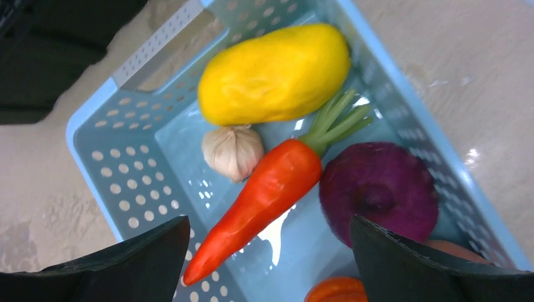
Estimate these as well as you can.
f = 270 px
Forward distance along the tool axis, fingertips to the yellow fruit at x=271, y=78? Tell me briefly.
Around 75 mm forward.
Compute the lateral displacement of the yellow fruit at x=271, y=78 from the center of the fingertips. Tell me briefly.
Should be 3 mm right.
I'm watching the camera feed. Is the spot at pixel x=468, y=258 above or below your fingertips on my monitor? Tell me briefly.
The spot at pixel x=468, y=258 appears below the fingertips in the image.
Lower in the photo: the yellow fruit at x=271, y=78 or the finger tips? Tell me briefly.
The finger tips are lower in the photo.
